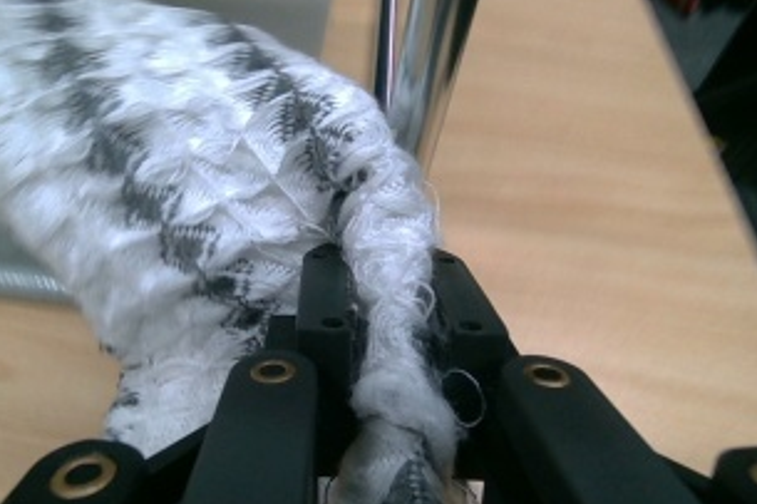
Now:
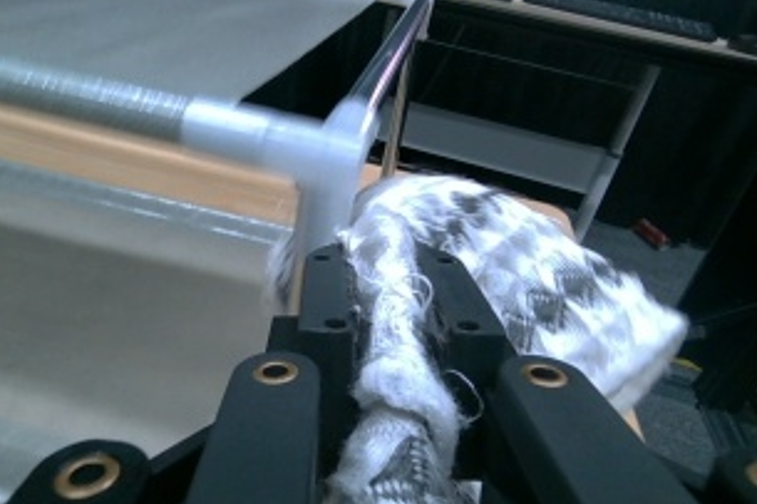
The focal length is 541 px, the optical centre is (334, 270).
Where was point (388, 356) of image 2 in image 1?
moved
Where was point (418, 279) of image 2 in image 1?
moved
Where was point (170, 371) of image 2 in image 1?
hidden
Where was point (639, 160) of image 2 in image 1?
out of view
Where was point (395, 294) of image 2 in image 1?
moved
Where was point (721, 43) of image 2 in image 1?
out of view
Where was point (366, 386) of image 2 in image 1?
moved
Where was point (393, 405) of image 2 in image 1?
moved
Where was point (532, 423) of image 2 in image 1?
on the gripper
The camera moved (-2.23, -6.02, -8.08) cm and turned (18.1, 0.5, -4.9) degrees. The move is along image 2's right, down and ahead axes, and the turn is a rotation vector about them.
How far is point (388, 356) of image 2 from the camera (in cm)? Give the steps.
Same point in image 1: it moved, so can't triangulate
Estimated depth ≈ 8.4 cm
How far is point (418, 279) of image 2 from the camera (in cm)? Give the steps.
Same point in image 1: it moved, so can't triangulate
Estimated depth ≈ 9.7 cm
